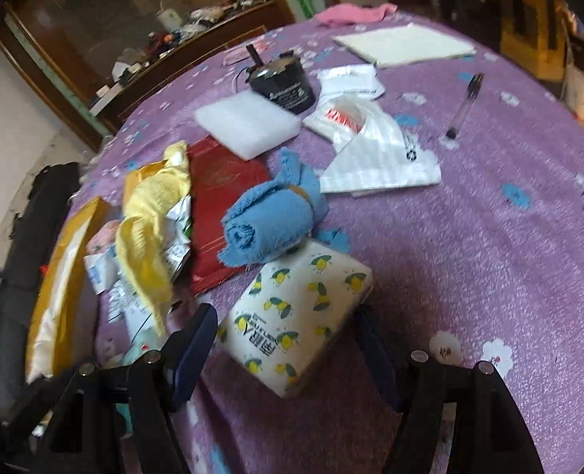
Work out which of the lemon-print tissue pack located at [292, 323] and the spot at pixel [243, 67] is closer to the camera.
lemon-print tissue pack located at [292, 323]
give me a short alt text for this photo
a black gripper reaching toward a cluttered table with a purple floral tablecloth, cloths and packets.
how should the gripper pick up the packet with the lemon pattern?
close gently on its opposite sides so the soft packet doesn't get crushed.
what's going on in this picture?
black gripper fingers are positioned around a lemon-print packet on a purple flowered tablecloth, with a rolled blue cloth, a yellow cloth, a white crumpled bag and other odds and ends nearby.
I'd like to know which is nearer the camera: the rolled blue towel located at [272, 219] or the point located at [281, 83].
rolled blue towel
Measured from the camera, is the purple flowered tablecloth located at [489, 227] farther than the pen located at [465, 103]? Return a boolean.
False
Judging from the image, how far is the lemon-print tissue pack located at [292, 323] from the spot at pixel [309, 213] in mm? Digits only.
56
